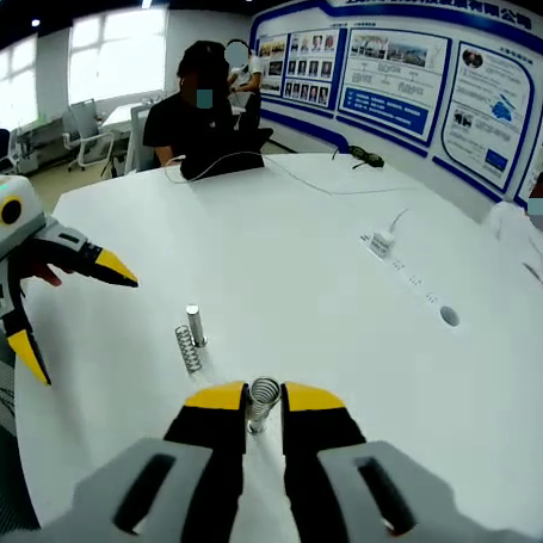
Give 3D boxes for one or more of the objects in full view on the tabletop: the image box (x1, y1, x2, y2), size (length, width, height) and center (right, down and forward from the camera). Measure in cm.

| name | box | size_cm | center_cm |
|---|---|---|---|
| silver metal cylinder | [186, 304, 206, 347] | [1.3, 0.9, 5.8] | [-7.1, 5.7, 23.4] |

